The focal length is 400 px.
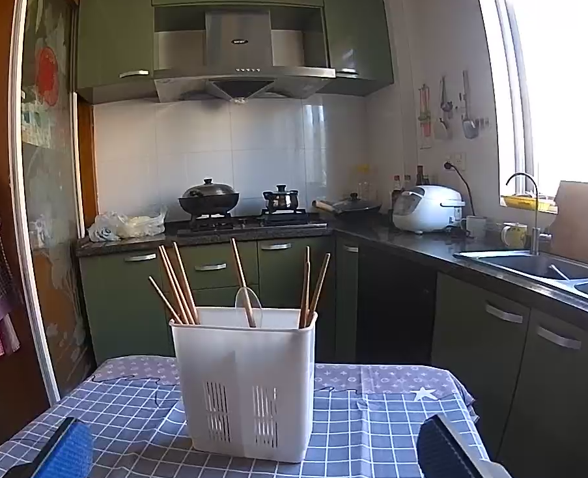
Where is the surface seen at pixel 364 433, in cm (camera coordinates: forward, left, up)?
(43.0, -8.9, -22.5)

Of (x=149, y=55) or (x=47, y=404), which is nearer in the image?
(x=47, y=404)

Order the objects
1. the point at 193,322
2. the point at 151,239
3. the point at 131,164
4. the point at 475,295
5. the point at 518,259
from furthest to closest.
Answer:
the point at 131,164 > the point at 151,239 > the point at 518,259 > the point at 475,295 > the point at 193,322

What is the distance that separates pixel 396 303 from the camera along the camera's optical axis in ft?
4.670

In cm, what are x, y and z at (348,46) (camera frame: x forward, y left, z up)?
(210.1, -33.0, 110.9)

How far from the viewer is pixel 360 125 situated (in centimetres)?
257.5

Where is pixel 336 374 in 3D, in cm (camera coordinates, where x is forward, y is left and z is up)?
(59.2, -6.8, -20.6)

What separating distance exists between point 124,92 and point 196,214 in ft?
2.727

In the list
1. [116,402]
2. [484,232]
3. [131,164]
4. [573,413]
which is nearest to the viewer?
[116,402]

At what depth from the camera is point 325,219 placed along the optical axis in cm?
221.1

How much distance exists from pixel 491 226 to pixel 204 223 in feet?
4.681

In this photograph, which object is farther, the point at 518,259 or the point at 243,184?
the point at 243,184

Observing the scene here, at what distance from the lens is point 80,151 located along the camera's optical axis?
1929 mm

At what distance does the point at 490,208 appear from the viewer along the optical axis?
1.652 metres

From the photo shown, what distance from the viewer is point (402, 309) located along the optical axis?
139.2 centimetres

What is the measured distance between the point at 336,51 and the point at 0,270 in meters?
1.958

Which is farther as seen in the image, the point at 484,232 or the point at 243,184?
the point at 243,184

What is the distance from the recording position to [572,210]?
1.167 metres

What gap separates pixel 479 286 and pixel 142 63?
6.040 feet

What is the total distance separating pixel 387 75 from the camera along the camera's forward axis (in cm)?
218.2

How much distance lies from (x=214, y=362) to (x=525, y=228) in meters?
1.346

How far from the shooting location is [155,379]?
0.578 m

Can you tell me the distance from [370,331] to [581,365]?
1.099m
